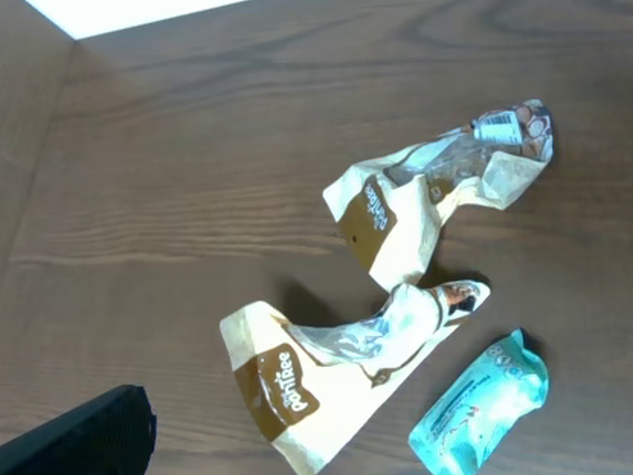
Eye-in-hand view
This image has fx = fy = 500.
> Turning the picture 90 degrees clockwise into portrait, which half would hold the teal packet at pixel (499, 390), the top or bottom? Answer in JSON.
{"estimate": "bottom"}
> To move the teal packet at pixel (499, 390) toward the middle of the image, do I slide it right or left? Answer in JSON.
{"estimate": "left"}
